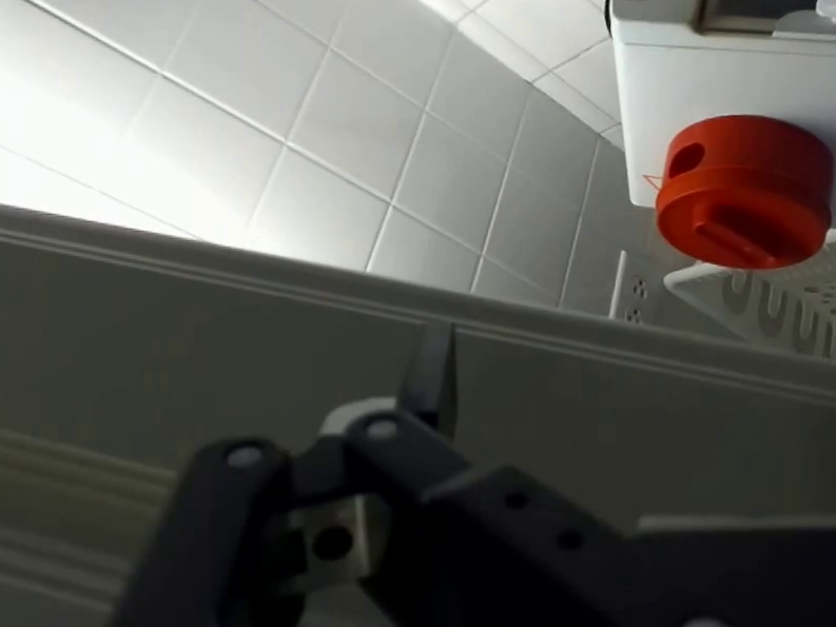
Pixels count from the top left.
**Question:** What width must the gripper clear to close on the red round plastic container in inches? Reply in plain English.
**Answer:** Looks like 4.4 in.

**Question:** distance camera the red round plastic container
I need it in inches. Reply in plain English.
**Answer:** Maybe 19.8 in.

